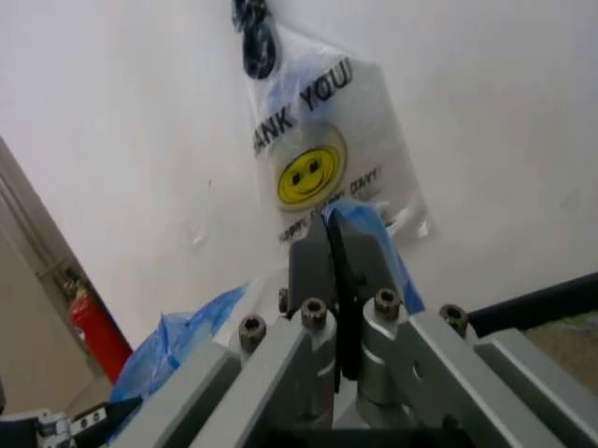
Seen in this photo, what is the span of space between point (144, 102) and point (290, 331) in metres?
0.69

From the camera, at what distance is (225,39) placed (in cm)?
54.3

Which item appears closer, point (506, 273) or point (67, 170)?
point (506, 273)

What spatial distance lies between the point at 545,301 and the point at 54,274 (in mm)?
4005

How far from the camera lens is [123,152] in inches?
27.70

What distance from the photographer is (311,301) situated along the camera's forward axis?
0.294 feet

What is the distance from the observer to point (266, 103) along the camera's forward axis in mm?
526

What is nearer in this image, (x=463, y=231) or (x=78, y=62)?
(x=463, y=231)

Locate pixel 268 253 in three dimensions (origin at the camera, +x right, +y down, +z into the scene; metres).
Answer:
(-0.062, 0.043, 0.665)

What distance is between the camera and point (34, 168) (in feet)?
2.69

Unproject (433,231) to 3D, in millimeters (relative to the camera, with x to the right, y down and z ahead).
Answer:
(243, 7, 537)

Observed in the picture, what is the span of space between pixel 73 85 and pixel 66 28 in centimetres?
9.0

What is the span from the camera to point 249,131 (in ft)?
1.92

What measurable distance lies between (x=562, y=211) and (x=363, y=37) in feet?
1.21

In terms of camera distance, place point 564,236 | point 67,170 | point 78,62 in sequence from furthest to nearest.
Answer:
1. point 67,170
2. point 78,62
3. point 564,236

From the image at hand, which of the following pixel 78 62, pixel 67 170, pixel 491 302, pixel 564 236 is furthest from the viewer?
pixel 67 170

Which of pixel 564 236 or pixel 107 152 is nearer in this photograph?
pixel 564 236

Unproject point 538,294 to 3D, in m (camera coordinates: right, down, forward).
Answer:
(0.413, 0.086, 0.510)

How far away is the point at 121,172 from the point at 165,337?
0.52 metres

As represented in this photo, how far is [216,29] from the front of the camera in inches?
21.36

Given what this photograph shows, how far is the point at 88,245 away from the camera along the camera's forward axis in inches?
33.57

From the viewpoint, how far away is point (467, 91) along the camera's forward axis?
452 mm

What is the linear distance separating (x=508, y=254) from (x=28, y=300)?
8.355 feet
